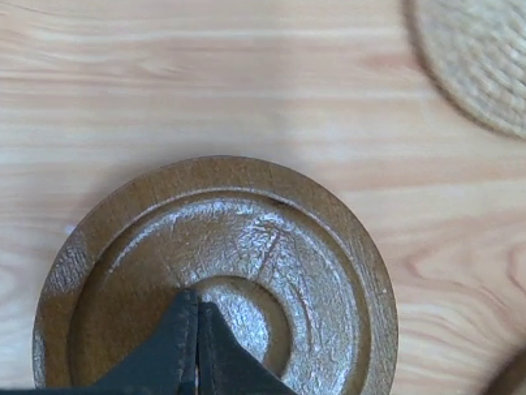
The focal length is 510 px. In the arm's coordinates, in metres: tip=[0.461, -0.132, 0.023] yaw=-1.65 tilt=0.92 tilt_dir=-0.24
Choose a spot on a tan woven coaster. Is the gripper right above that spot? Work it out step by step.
Tan woven coaster: at (508, 0)
Going straight down, the gripper lands at: (192, 307)
Offset right in the image ≈ 0.108 m
Offset up in the image ≈ 0.107 m
Image right, in the arm's axes = (cos(yaw), sin(yaw)) = (cos(-1.65), sin(-1.65)) = (-0.079, -0.997)
Image up, in the arm's axes = (-sin(yaw), cos(yaw)) = (0.997, -0.079)
Move = offset right * image right + offset up * image up = 0.108 * (-0.079, -0.997) + 0.107 * (0.997, -0.079) = (0.098, -0.116) m
Goal = tip + move = (0.461, -0.132) + (0.098, -0.116) = (0.559, -0.248) m
Length of the move = sqrt(0.098^2 + (-0.116)^2) = 0.152 m
Lined up (within 0.02 m)? 0.152 >= 0.02, so no
